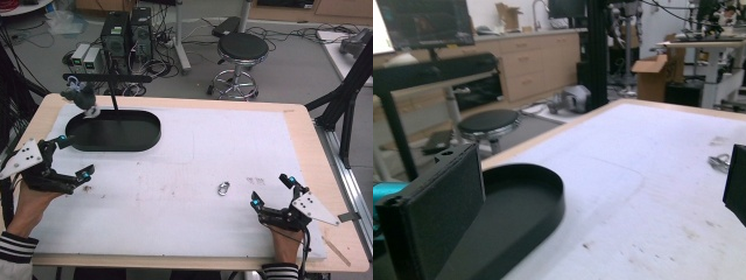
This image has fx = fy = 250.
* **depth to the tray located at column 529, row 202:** 13.9in.
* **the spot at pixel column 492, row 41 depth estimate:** 107.8in.
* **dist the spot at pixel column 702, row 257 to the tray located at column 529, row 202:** 8.5in.
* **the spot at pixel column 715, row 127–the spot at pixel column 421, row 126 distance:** 71.9in.
